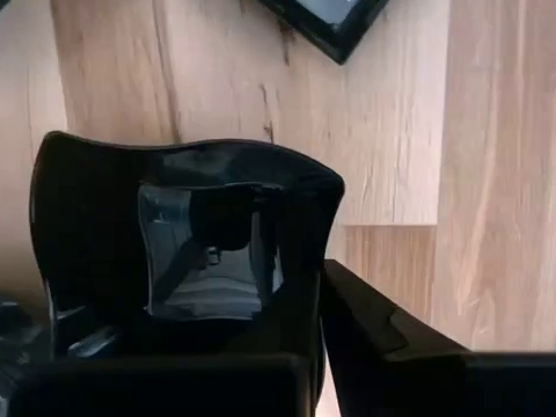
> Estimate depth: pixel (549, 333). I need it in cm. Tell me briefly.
Measured from the camera, pixel (549, 333) is 13.4cm away.
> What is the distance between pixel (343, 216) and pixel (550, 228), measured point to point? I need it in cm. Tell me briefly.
The distance from pixel (343, 216) to pixel (550, 228) is 7.1cm.
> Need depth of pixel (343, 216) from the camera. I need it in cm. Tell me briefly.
The camera is separated from pixel (343, 216) by 13.3cm.
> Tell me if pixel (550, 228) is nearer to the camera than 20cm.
yes
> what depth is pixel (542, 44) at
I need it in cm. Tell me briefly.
In this image, the depth of pixel (542, 44) is roughly 11.4cm.
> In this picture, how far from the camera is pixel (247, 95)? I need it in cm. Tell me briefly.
The scene depth at pixel (247, 95) is 12.8cm.
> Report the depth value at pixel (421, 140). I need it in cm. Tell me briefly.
Pixel (421, 140) is at a depth of 12.5cm.
